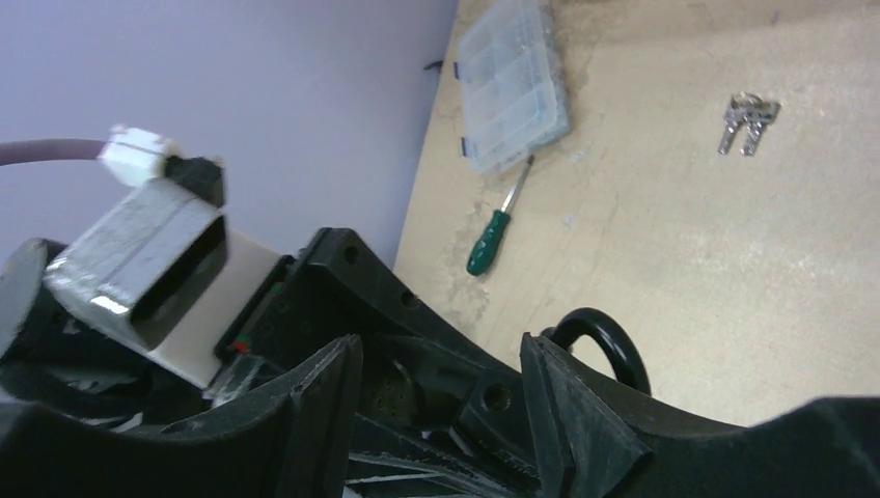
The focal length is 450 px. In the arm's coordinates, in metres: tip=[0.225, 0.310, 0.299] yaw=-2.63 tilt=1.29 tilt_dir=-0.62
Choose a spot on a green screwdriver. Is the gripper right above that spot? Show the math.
Green screwdriver: pixel (484, 251)
Going straight down, the gripper lands at: (787, 350)
Gap right in the image: about -0.287 m
Gap up in the image: about 0.127 m
Image right, in the arm's axes = (cos(yaw), sin(yaw)) = (cos(-2.63), sin(-2.63)) = (-0.872, -0.490)
Image up, in the arm's axes = (-sin(yaw), cos(yaw)) = (0.490, -0.872)
Move = gap right * image right + gap up * image up = -0.287 * (-0.872, -0.490) + 0.127 * (0.490, -0.872) = (0.312, 0.030) m
New position = tip + move = (0.225, 0.310) + (0.312, 0.030) = (0.537, 0.340) m
Length of the move = sqrt(0.312^2 + 0.030^2) = 0.313 m
Lined up (within 0.02 m)? 0.313 >= 0.02, so no
